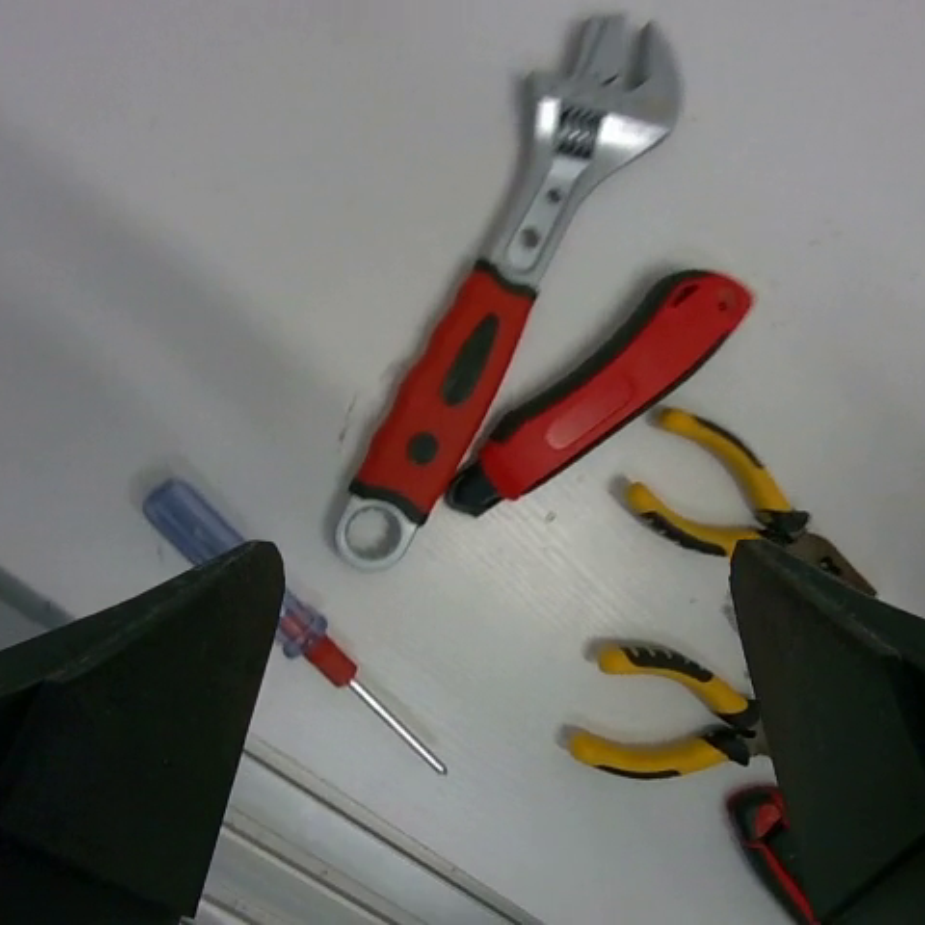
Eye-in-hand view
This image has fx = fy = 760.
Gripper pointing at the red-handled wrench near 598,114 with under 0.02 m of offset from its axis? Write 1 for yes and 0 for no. 0
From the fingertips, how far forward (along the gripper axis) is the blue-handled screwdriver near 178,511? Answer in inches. approx. 3 in
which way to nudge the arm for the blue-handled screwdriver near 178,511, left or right left
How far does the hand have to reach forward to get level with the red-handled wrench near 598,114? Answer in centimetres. approx. 22 cm
